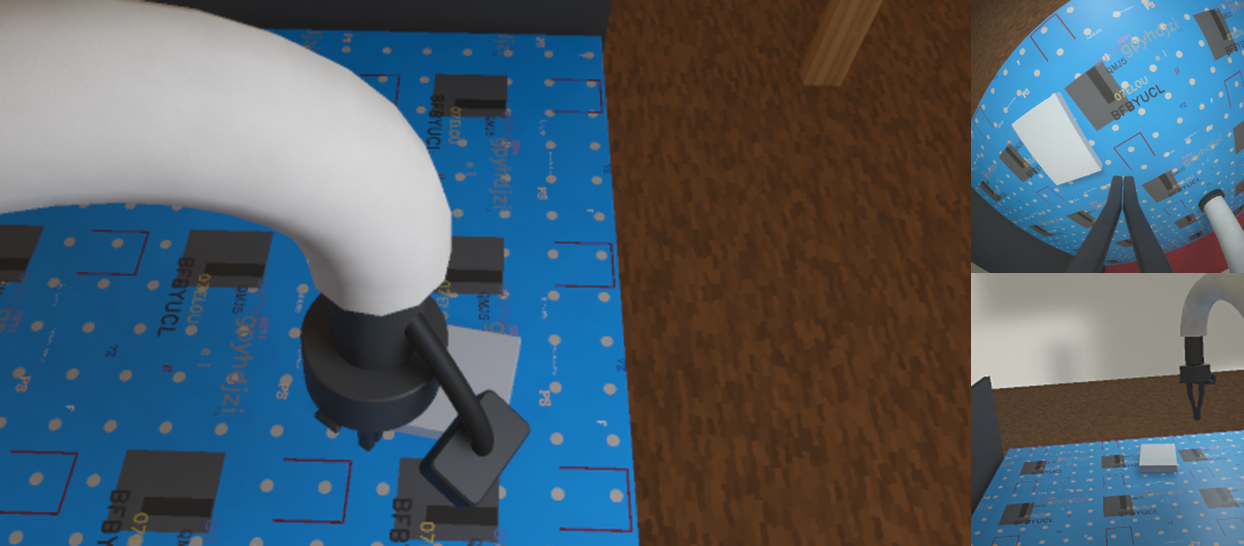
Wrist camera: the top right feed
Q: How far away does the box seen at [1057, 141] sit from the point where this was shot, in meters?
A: About 0.220 meters
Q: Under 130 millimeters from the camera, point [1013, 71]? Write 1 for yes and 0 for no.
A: 0
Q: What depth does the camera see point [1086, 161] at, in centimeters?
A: About 23.6 centimeters
